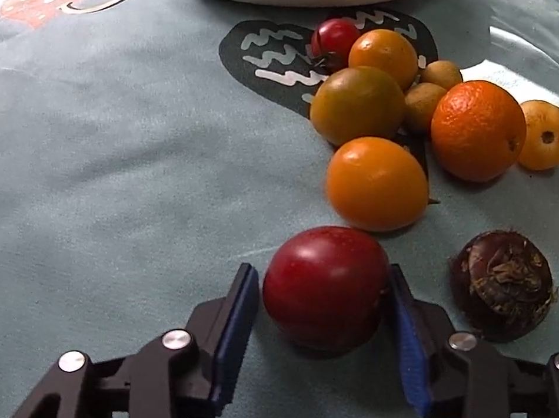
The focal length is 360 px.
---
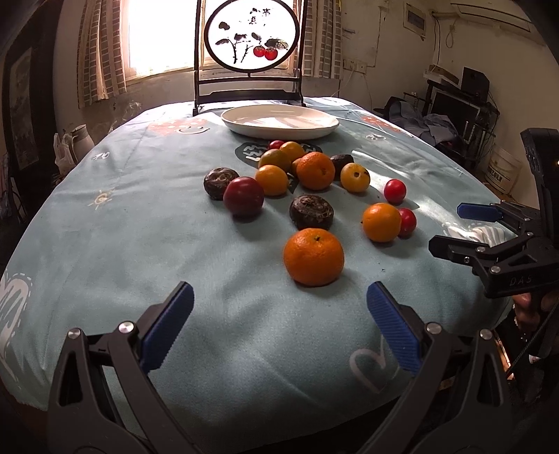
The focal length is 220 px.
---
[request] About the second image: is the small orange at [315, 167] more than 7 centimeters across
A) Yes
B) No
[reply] B)
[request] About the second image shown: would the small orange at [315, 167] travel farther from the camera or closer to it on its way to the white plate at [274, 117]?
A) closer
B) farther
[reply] B)
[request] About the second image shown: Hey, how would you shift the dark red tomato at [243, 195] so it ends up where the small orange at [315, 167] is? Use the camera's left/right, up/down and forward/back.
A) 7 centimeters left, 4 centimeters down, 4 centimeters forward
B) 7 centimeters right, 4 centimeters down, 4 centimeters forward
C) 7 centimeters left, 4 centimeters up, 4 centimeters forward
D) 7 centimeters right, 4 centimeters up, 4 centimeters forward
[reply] D)
